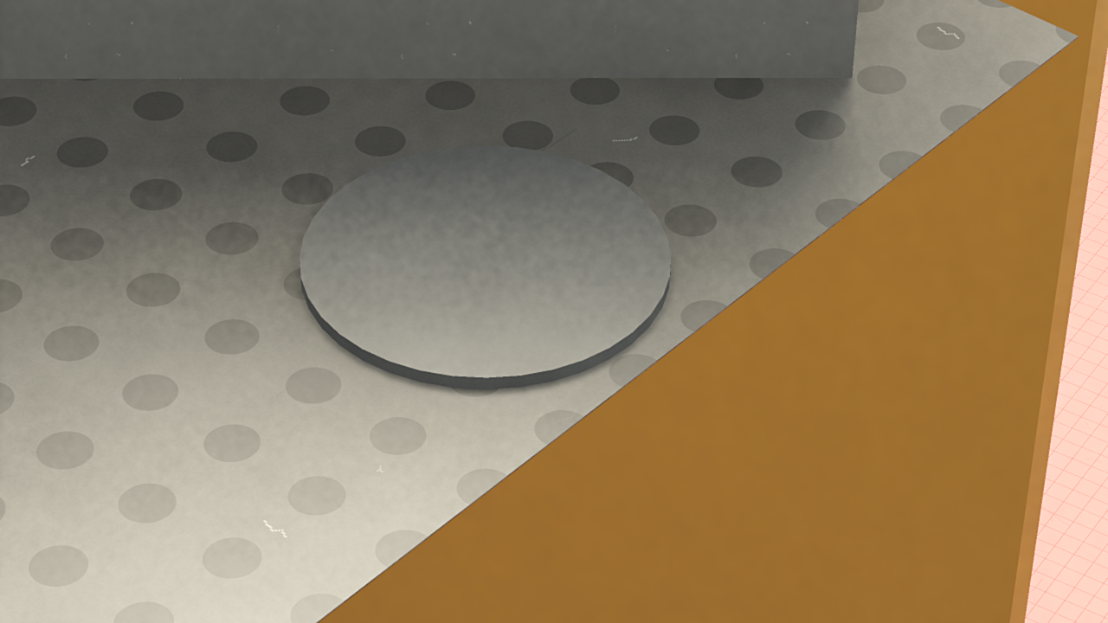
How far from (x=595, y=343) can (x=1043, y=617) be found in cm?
130.5

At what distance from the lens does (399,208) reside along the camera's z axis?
0.897m

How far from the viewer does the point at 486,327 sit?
0.858m

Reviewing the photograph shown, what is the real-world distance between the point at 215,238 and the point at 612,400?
781 mm

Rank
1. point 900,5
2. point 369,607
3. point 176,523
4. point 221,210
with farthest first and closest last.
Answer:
point 369,607
point 900,5
point 221,210
point 176,523

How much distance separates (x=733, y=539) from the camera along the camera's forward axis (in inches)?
65.64

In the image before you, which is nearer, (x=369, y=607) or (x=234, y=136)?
(x=234, y=136)

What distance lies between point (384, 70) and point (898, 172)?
15.3cm

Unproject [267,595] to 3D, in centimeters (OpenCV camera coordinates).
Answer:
(-6.9, 6.9, 78.5)

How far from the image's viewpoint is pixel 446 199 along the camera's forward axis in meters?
0.900

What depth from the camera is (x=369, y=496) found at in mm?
813

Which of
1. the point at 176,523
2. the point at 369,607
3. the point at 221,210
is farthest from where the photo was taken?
the point at 369,607

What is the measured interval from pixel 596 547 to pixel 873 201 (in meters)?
0.327

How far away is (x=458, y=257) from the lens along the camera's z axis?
0.881 m

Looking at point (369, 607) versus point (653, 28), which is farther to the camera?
point (369, 607)

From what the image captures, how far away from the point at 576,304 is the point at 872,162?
0.109m

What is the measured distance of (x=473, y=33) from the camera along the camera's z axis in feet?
3.090

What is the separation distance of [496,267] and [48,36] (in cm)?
16.0

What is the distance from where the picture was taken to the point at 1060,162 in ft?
4.634

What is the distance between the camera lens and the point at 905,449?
1562 mm

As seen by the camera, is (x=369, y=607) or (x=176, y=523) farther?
(x=369, y=607)

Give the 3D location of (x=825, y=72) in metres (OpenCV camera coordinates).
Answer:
(0.079, -0.070, 0.953)

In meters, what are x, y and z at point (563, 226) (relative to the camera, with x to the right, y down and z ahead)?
(0.002, -0.023, 0.892)
